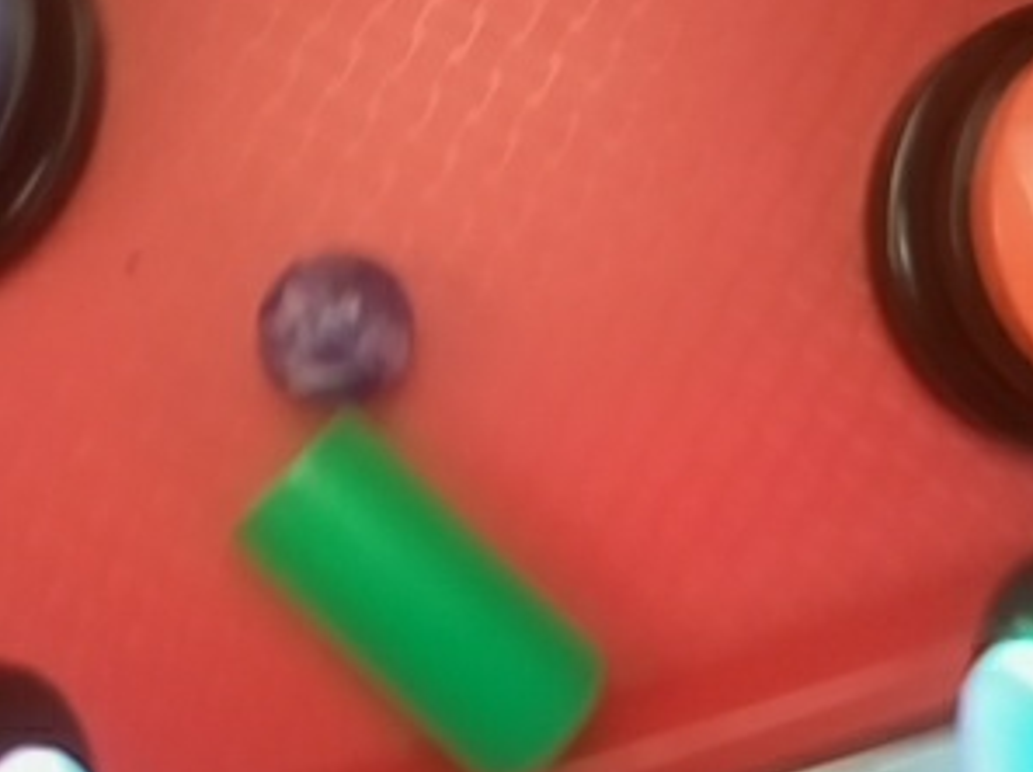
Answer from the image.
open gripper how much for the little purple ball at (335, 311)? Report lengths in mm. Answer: roughly 25 millimeters
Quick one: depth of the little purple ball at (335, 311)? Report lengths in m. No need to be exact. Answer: roughly 0.19 meters
